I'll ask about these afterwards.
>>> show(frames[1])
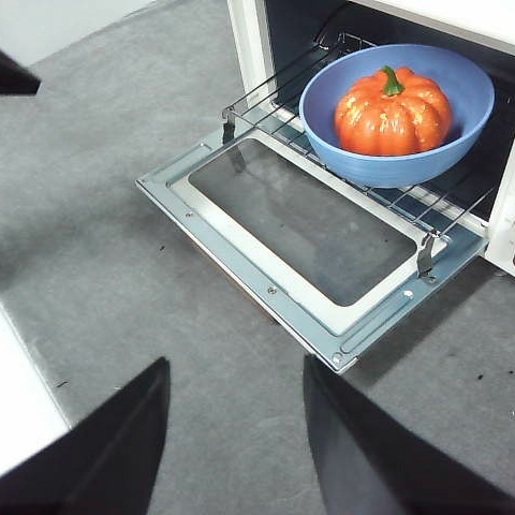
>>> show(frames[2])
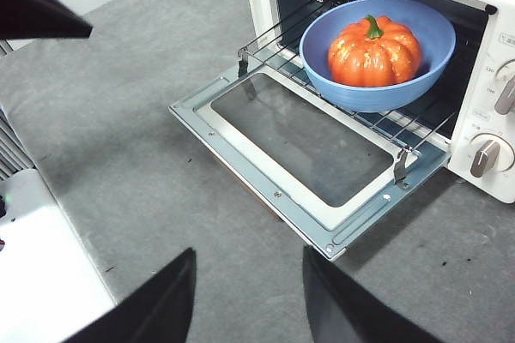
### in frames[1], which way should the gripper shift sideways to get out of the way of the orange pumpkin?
Left

